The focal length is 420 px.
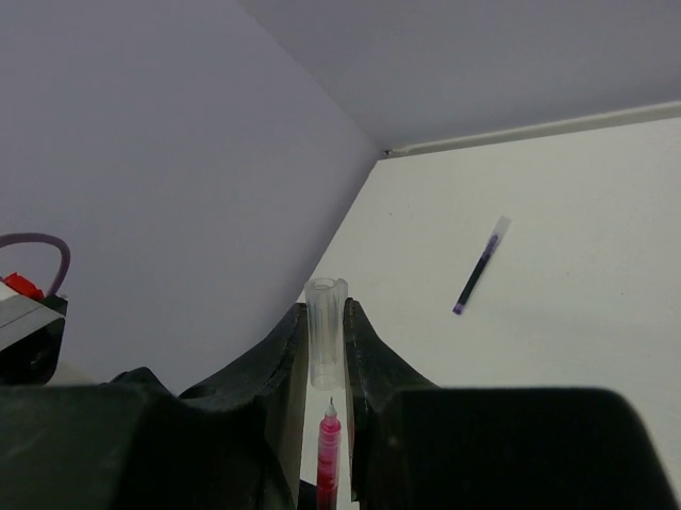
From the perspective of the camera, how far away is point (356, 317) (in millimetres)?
126

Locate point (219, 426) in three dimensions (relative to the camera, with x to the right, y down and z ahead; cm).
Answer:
(-1.3, 1.8, 4.4)

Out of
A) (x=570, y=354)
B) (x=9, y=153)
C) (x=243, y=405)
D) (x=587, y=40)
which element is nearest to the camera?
(x=243, y=405)

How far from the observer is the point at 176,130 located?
2.160 feet

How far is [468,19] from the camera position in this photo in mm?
505

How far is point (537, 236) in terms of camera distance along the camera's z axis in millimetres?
481

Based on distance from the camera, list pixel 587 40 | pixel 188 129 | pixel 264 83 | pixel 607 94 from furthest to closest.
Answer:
1. pixel 264 83
2. pixel 188 129
3. pixel 607 94
4. pixel 587 40

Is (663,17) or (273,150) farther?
(273,150)

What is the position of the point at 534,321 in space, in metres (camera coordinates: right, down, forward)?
(0.196, 0.065, 0.426)

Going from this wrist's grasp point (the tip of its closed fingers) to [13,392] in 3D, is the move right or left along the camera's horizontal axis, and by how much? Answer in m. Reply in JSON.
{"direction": "left", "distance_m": 0.023}

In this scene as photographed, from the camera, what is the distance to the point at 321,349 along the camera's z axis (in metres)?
0.15

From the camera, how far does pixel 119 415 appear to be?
0.109ft

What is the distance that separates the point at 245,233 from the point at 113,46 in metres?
0.34

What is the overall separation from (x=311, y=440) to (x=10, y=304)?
447 mm

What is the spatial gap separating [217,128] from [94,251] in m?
0.27

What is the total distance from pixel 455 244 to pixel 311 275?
33.4cm

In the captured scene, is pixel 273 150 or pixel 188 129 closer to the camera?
pixel 188 129

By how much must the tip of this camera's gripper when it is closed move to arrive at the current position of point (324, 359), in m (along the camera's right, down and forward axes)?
(-0.001, 0.017, -0.001)

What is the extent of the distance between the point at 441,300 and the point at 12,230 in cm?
57.6

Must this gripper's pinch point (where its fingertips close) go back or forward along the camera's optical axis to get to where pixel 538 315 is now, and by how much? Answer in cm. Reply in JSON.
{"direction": "forward", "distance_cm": 27.8}

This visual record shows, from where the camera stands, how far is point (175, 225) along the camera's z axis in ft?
2.21

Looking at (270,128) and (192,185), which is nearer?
(192,185)

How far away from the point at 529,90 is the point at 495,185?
0.428 ft

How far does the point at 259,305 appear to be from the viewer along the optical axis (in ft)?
2.51

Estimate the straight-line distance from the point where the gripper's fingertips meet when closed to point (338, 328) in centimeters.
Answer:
0.7

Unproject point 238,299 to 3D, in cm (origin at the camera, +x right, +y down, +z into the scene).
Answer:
(-18.3, 7.3, 74.4)

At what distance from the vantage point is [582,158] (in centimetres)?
49.9
